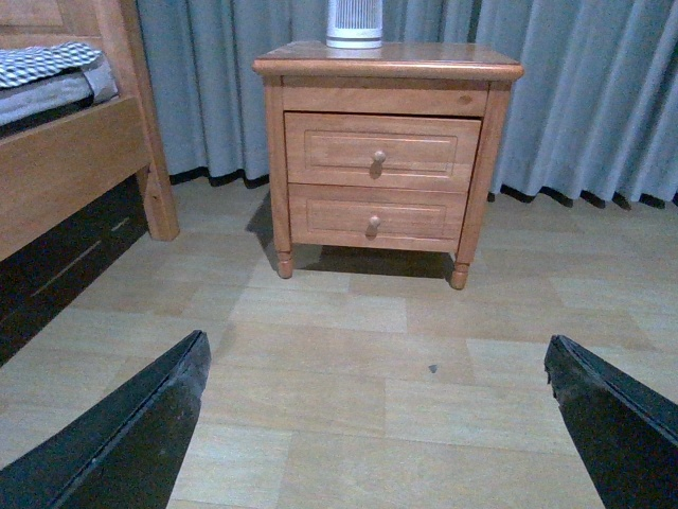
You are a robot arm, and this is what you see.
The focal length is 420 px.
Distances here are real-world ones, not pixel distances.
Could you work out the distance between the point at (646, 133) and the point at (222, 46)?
roughly 1.219 meters
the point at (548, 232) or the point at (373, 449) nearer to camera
The point at (373, 449) is in front.
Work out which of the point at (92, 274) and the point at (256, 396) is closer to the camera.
Going with the point at (256, 396).
